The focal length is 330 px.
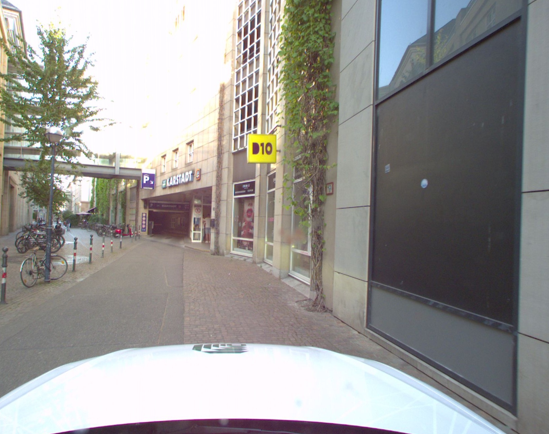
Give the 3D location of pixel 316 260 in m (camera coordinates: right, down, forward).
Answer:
(0.73, 0.82, 6.50)

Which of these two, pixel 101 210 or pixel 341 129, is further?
pixel 101 210

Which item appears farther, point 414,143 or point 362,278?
point 362,278

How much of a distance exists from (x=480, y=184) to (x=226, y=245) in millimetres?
12285

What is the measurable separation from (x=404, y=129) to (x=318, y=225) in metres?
2.63

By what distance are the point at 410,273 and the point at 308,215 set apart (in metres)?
2.65

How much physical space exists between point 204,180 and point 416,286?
45.6 ft

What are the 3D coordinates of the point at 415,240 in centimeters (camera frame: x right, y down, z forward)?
(146, 25, 386)

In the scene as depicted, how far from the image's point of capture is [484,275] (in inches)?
117

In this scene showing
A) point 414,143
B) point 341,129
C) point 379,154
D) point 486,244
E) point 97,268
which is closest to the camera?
point 486,244

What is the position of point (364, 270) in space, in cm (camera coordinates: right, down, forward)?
(118, 73, 480)

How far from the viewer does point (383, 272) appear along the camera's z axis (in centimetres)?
443

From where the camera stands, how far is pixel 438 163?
3613mm

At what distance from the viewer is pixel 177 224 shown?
33026 mm

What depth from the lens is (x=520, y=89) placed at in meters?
2.81

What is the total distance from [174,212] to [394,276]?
2612 centimetres

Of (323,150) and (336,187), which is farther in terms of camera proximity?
(323,150)

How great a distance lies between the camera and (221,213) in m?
14.9

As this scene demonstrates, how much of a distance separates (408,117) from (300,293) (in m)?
4.50

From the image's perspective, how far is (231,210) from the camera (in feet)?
48.5

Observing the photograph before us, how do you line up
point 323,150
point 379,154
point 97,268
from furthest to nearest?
point 97,268, point 323,150, point 379,154

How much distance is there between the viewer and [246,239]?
13.8m

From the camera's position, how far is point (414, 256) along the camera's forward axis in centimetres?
379
